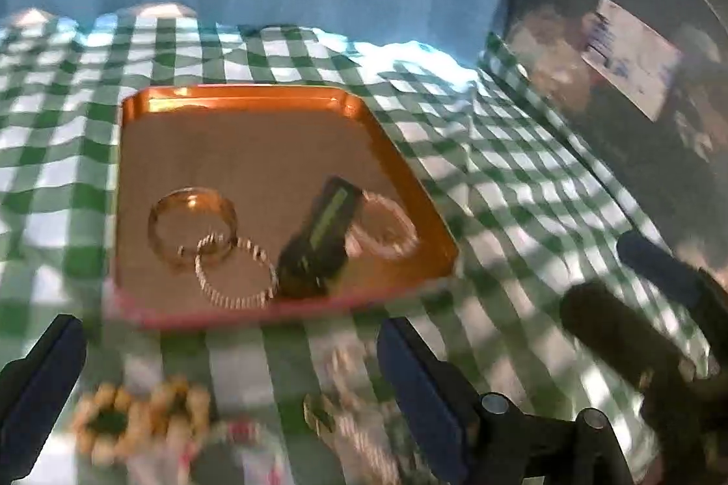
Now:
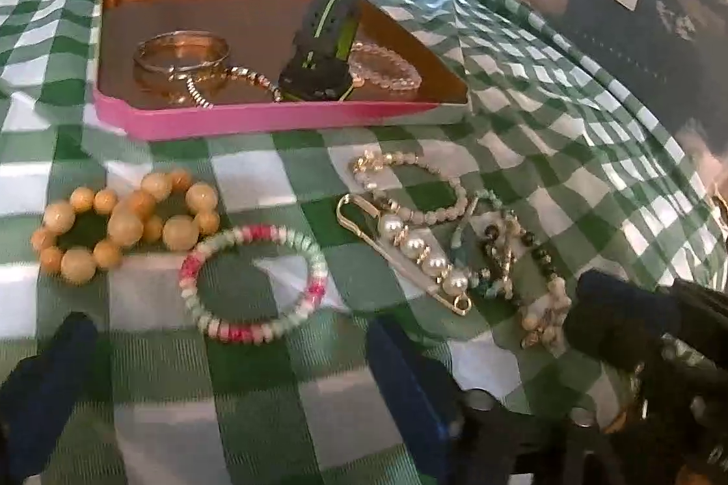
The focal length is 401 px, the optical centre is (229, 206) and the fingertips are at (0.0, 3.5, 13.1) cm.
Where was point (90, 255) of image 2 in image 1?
[113, 447]
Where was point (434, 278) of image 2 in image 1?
[371, 470]
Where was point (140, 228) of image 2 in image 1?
[150, 428]
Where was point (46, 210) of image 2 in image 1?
[78, 402]
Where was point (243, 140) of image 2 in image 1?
[237, 334]
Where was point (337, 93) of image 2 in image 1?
[327, 280]
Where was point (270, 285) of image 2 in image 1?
[243, 472]
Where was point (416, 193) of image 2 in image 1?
[377, 384]
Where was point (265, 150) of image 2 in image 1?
[254, 346]
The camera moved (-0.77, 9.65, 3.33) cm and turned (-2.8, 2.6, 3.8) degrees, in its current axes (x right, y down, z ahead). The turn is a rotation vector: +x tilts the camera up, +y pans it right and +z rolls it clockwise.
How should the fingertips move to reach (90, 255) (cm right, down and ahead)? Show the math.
In image 1: (113, 447)
Lens distortion: too large to triangulate
Estimated depth ≈ 13.7 cm
Right of the camera ≈ -5.0 cm
Down from the camera ≈ 1.8 cm
From the fingertips = (right, down, depth) - fingertips = (-5.0, 1.8, 13.7) - (0.0, 3.5, 13.1) = (-5.0, -1.7, 0.6) cm
Is that point where the fingertips would close? maybe
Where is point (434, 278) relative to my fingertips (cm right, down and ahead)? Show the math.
In image 1: (371, 470)
Lens distortion: too large to triangulate
Estimated depth ≈ 15.1 cm
Right of the camera ≈ 8.7 cm
Down from the camera ≈ 3.0 cm
From the fingertips = (right, down, depth) - fingertips = (8.7, 3.0, 15.1) - (0.0, 3.5, 13.1) = (8.7, -0.5, 2.0) cm
Is that point where the fingertips would close? no
